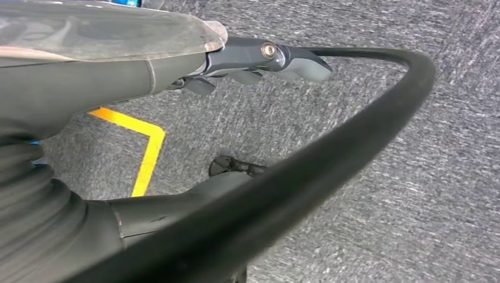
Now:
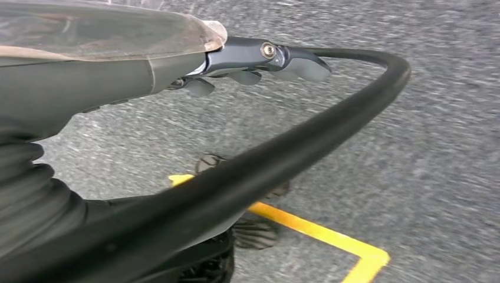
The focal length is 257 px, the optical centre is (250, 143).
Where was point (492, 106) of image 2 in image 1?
out of view
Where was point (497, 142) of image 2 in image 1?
out of view
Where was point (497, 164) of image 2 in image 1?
out of view
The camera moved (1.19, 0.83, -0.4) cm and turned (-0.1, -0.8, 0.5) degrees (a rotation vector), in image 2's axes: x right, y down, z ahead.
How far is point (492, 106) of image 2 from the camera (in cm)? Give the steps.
Same point in image 1: out of view, so can't triangulate
Estimated depth ≈ 37.0 cm
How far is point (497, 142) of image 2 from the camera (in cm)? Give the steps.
Same point in image 1: out of view, so can't triangulate
Estimated depth ≈ 37.7 cm
